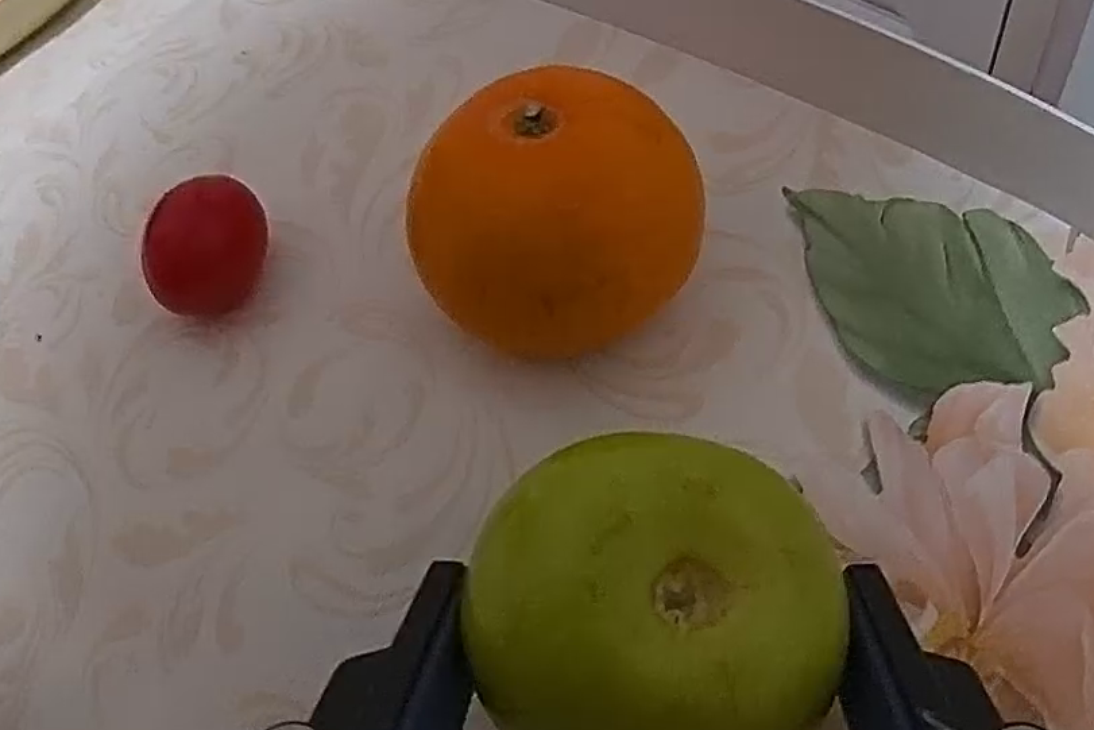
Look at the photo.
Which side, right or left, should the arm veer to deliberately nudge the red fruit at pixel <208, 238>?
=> left
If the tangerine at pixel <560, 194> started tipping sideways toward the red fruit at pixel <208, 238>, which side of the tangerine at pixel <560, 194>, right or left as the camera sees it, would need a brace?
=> left
